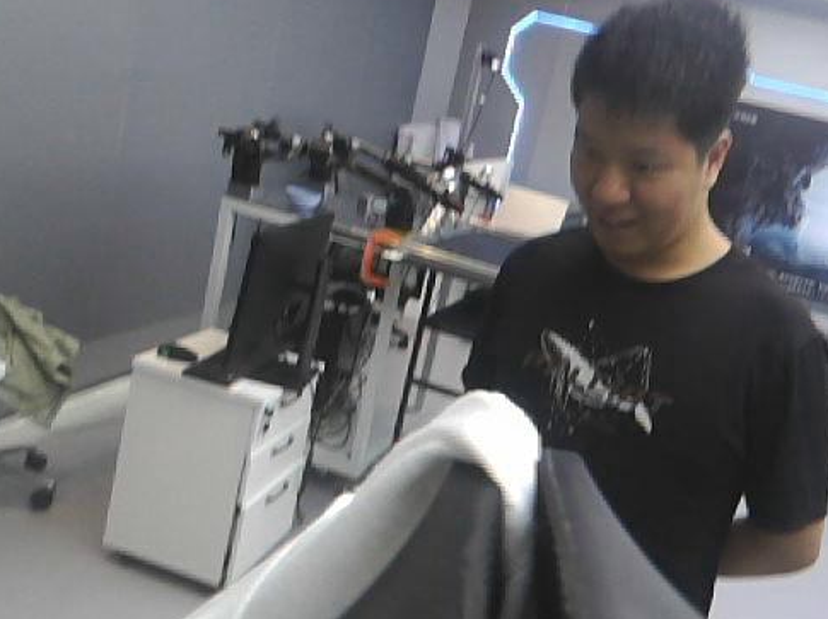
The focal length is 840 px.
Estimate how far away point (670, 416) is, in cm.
101.8
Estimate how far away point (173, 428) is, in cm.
253.0
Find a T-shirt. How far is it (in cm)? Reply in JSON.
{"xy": [690, 387], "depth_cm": 101.1}
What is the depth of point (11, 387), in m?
2.615
